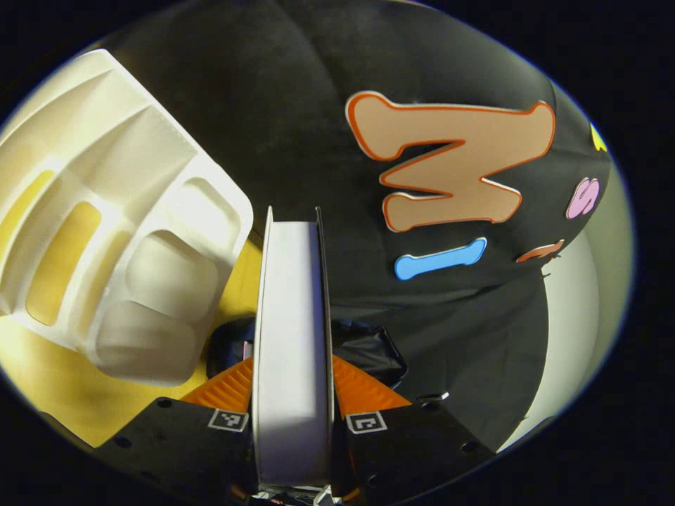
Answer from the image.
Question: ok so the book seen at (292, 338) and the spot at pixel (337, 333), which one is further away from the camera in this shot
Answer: The spot at pixel (337, 333)

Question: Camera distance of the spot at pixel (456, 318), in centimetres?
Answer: 85.7 centimetres

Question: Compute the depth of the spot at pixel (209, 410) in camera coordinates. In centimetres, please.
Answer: 5.4 centimetres

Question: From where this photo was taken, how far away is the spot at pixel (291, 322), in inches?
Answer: 4.3 inches

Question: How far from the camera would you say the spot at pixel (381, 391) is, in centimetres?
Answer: 8.7 centimetres

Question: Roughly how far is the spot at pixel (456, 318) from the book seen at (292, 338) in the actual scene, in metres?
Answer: 0.976 metres

